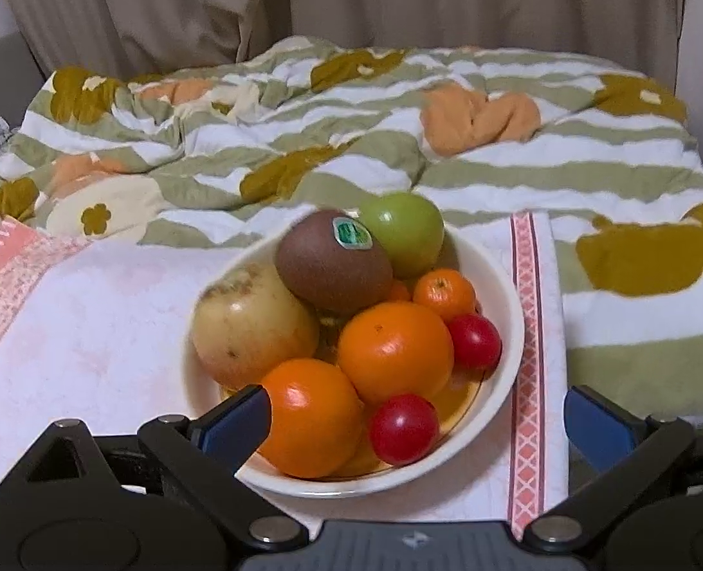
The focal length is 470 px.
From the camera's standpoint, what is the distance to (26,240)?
0.514 metres

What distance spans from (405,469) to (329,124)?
793 millimetres

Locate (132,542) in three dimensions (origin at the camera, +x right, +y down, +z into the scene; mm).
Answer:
(-30, 34, 53)

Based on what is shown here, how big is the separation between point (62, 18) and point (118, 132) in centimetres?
82.1

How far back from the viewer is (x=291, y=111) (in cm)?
97.4

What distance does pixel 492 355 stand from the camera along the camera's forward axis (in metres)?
0.241

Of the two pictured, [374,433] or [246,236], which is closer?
[374,433]

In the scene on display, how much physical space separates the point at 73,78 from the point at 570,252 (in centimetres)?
128.8

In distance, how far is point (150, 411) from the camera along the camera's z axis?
0.951 ft

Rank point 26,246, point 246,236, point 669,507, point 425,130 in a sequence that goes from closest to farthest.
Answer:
1. point 669,507
2. point 26,246
3. point 246,236
4. point 425,130

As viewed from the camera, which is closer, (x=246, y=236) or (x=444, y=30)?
(x=246, y=236)

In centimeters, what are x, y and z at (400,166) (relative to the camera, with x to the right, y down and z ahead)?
(7.4, -18.4, 73.1)

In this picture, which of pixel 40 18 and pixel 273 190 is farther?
pixel 40 18

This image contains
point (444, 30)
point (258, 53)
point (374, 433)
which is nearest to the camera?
point (374, 433)

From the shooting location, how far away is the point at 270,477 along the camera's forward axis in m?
0.209

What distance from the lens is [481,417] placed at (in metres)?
0.210

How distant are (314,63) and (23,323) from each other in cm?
97.3

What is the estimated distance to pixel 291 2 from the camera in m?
1.226

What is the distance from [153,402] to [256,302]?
11.8cm

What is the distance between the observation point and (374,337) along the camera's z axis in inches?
9.18

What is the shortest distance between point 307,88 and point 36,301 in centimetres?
84.4

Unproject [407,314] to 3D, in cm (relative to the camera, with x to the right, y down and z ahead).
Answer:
(2.8, 1.4, 23.7)

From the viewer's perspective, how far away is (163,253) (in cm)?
43.5
